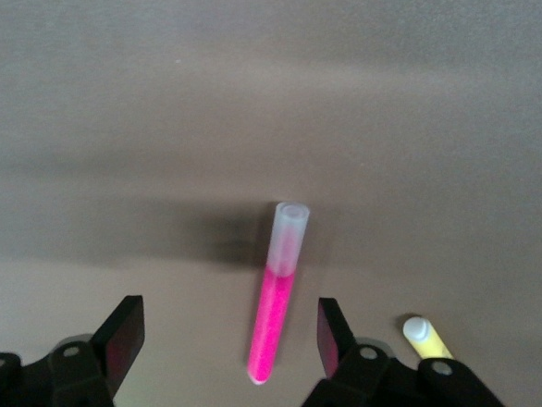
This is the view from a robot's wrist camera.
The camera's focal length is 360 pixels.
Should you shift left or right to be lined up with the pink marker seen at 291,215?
The pink marker seen at 291,215? right.
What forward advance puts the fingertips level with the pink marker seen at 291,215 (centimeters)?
0.8 cm along the approach axis.
